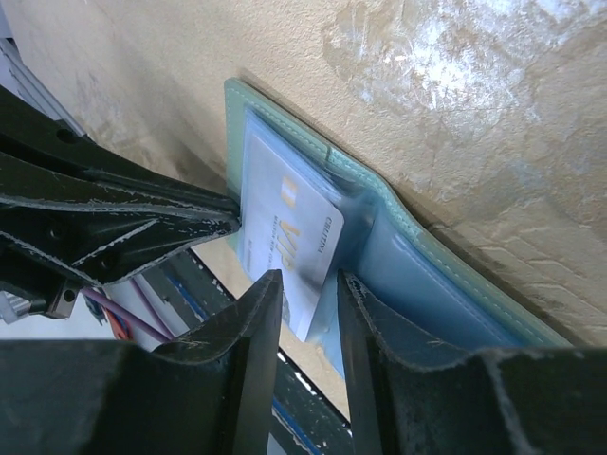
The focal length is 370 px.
> Which is the more faraway one, the silver credit card at (289, 227) or the open card holder at (417, 270)?
The silver credit card
> Looking at this photo, what's the depth of the spot at pixel (105, 309)?
707 millimeters
> How much distance separates the camera from the spot at pixel (308, 44)?
121 millimeters
> Compare the depth of the spot at pixel (260, 86) and the spot at pixel (305, 364); which is closer to the camera?
The spot at pixel (260, 86)
> how far is the silver credit card at (289, 227) from the open card holder at (417, 270) in real life
55 millimeters
> Tell me how much more distant the spot at pixel (549, 291) is than the spot at pixel (590, 108).
21 millimeters
> How far away from the viewer does the spot at pixel (586, 354) sit?
34 millimeters
